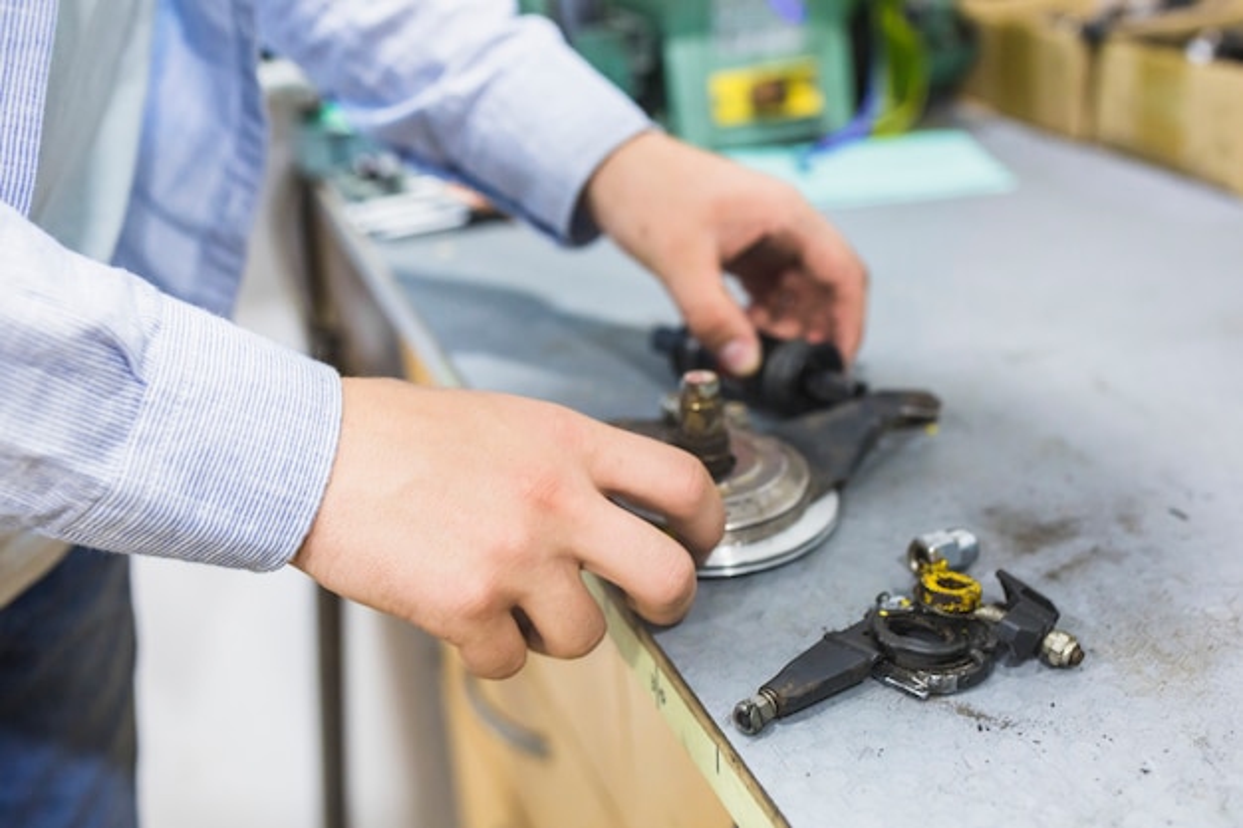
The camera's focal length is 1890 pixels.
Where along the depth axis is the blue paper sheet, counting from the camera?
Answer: 130.4 cm.
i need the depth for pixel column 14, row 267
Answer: 64.6 cm.
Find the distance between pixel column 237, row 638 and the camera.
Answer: 148.4 cm.
